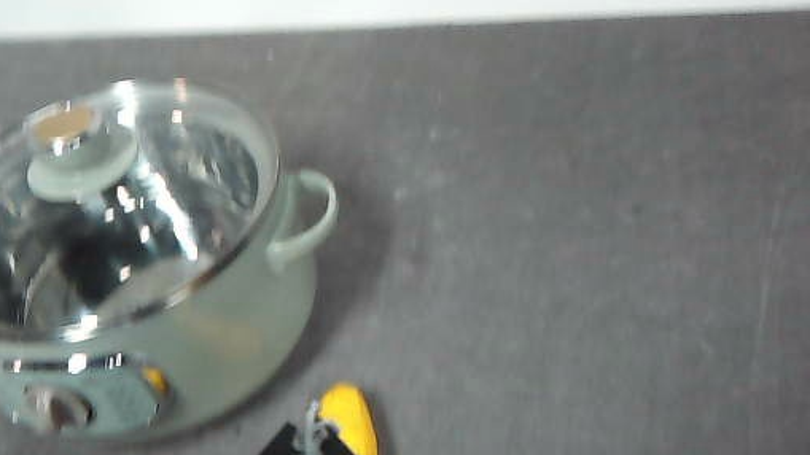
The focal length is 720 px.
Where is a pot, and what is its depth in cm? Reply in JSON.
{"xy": [223, 334], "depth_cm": 42.4}
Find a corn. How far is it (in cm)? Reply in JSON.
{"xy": [352, 423], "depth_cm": 43.5}
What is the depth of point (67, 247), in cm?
54.0
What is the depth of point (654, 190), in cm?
55.4
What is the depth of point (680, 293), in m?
0.490
